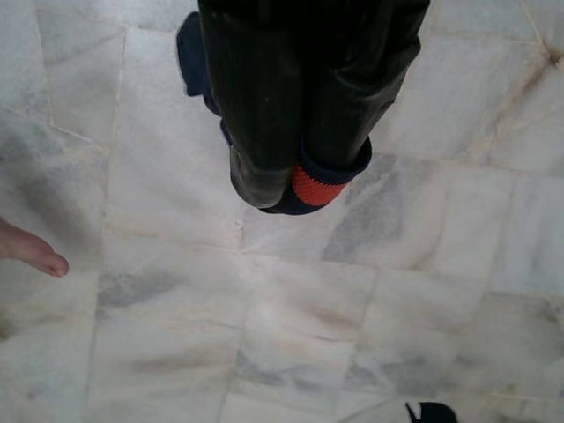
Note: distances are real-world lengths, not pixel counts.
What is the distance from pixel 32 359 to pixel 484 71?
3.630 feet

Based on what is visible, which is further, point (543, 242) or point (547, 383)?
point (547, 383)

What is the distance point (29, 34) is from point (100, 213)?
0.312m

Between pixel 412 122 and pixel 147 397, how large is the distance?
841mm

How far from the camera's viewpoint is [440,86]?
64.7 cm

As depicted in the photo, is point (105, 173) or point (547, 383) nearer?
point (105, 173)

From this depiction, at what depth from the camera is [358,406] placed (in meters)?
0.881

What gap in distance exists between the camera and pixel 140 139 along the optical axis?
625mm

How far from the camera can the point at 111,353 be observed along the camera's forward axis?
0.780 m

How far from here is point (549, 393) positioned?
3.010 feet

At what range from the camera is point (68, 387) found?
809mm

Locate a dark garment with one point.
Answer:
(308,189)

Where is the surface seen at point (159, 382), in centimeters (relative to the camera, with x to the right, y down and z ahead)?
(-28.1, 37.7, 81.2)

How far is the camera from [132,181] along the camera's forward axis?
2.131ft

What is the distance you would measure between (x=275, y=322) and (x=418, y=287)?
32.6 cm

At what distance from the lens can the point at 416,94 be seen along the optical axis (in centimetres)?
64.7

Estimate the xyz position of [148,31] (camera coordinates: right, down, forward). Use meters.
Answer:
(-0.216, -0.308, 0.572)

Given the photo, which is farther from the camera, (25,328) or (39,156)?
(25,328)
